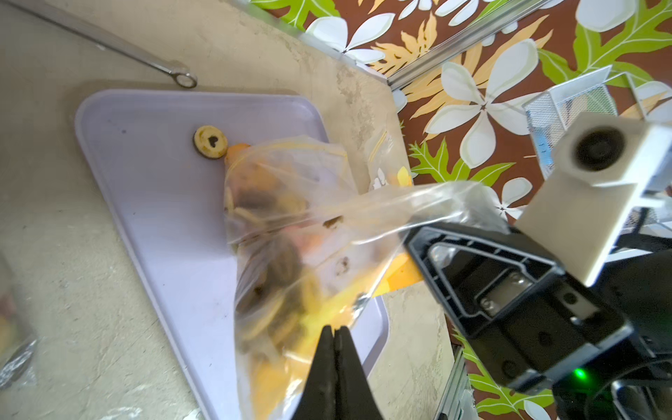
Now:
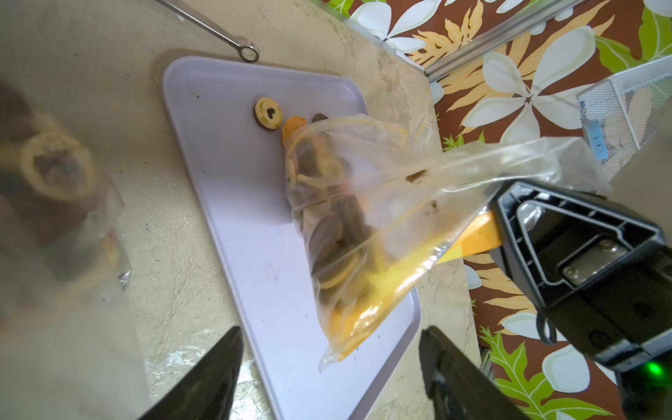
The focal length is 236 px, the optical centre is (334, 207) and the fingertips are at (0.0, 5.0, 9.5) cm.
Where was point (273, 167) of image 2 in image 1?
[217, 198]
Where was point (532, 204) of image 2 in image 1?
[441, 246]
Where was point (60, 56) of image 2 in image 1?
out of view
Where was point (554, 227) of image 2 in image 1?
[470, 261]
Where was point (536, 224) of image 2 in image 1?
[452, 260]
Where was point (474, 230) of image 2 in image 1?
[396, 269]
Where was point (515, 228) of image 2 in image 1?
[429, 267]
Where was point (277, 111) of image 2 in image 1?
[221, 138]
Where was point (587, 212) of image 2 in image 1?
[493, 250]
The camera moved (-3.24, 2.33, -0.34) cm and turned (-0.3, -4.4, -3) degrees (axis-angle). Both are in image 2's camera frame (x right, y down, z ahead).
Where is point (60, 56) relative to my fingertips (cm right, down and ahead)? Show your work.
Match in image 1: out of view, so can't triangulate
Depth ≈ 15.0 cm
Right of the camera ≈ -17.5 cm
Down from the camera ≈ -9.1 cm
From the fingertips = (right, down, depth) - fingertips = (-17.5, -9.1, 15.0) - (0.0, 5.0, 9.5) = (-17.5, -14.1, 5.5) cm
Between the fingers? no
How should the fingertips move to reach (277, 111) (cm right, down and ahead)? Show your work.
Match in image 1: (221, 138)
Lens distortion: small
Without the rotation = (221, 138) rotated by (0.3, 4.4, 3) degrees = (246, 134)
Shift in x = 246 - 277 = -31 px
Pixels from centre = 246 - 334 = -88 px
Depth = (focal length · move right - pixels from centre · move ahead) / shift = (236 · (-3.24) - (-88) · (-0.34)) / (-31) = (-764.64 - 29.92) / (-31) = -794.56 / (-31) = 25.6 cm
Right of the camera ≈ -6.1 cm
Down from the camera ≈ -9.8 cm
From the fingertips = (right, down, depth) - fingertips = (-6.1, -9.8, 25.6) - (0.0, 5.0, 9.5) = (-6.1, -14.8, 16.1) cm
Between the fingers? no
